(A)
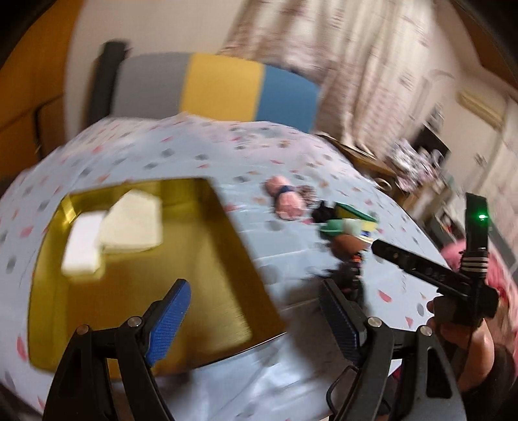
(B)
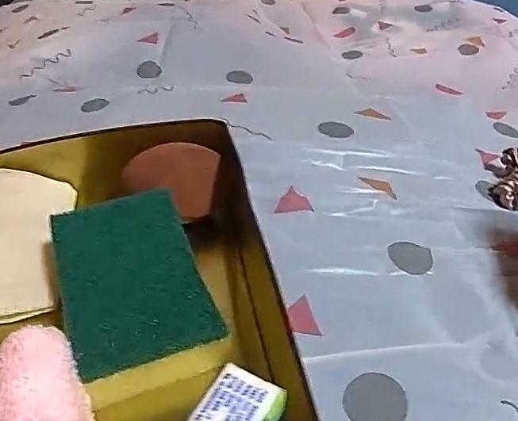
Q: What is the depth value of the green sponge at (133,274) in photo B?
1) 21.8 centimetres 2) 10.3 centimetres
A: 1
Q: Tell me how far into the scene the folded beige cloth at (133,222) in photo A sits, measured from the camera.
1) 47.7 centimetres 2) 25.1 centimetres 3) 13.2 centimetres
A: 2
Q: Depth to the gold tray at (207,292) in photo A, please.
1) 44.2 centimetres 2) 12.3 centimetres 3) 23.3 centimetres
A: 3
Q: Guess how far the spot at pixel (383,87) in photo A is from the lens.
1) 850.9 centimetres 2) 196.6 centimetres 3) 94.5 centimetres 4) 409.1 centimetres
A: 3
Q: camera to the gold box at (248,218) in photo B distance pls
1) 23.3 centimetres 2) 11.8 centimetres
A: 1
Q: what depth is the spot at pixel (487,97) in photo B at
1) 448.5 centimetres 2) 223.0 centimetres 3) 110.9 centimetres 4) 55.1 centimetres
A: 4
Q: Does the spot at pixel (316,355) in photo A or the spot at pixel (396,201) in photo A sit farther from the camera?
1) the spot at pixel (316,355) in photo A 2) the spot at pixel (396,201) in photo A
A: 2
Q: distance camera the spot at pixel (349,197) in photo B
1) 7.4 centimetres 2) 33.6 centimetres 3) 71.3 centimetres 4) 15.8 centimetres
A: 2
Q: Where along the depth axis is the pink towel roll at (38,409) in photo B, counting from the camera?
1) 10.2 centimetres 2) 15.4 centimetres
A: 2
